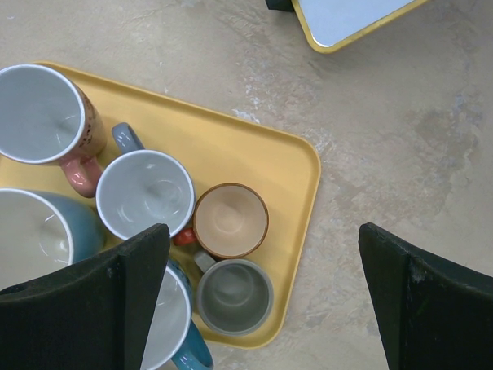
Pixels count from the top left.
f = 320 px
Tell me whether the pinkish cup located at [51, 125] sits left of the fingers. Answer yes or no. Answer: yes
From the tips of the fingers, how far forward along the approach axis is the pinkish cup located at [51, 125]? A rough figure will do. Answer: 14 cm
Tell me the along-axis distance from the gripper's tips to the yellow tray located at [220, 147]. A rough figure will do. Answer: 16 cm
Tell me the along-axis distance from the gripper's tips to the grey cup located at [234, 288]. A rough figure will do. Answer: 5 cm
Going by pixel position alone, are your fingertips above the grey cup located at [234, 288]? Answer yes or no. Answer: yes
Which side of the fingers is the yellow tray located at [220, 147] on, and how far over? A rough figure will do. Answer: left: 5 cm
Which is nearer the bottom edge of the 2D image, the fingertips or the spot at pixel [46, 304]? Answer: the spot at pixel [46, 304]
